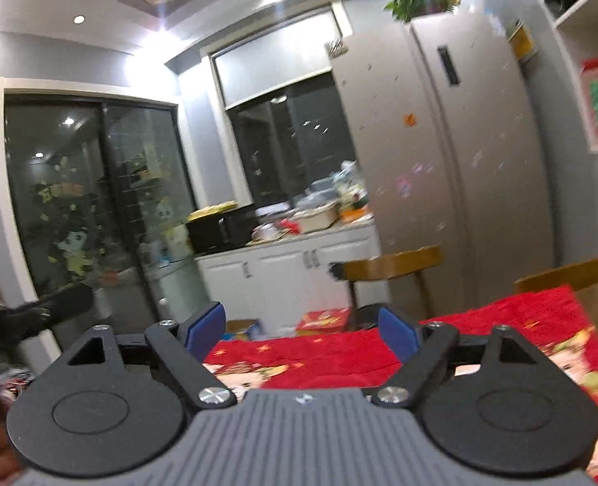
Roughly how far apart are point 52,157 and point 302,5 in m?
2.103

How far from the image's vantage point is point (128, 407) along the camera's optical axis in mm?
48

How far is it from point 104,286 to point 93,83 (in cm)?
136.1

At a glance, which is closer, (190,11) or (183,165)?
(190,11)

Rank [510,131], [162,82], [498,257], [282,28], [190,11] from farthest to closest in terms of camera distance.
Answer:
[162,82] > [282,28] > [190,11] > [498,257] > [510,131]

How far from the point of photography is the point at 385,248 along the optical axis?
4.753 ft

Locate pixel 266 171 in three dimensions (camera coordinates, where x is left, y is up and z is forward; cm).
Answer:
(27.1, 59.1, 247.7)

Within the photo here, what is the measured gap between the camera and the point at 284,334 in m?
2.160

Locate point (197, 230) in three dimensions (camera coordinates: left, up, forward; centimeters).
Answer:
(76.2, 9.1, 222.0)

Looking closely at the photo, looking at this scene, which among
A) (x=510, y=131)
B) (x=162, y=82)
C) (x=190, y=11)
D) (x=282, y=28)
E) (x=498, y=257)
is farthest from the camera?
(x=162, y=82)

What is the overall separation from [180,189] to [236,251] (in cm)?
82.4

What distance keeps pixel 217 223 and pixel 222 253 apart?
0.732 feet

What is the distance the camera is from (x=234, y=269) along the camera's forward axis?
85.73 inches

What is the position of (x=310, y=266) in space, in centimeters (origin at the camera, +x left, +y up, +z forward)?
(-7.6, -15.0, 198.1)

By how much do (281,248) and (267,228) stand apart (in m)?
0.225

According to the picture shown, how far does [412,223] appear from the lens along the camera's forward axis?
1.374 m

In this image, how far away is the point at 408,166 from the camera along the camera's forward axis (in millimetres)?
1314

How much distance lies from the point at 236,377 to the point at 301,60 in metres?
2.268

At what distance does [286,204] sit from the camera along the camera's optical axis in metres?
2.373

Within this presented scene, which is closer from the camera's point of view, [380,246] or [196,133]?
[380,246]

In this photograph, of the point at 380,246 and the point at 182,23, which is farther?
the point at 182,23

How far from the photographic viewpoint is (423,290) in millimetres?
1171

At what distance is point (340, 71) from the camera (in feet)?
4.233
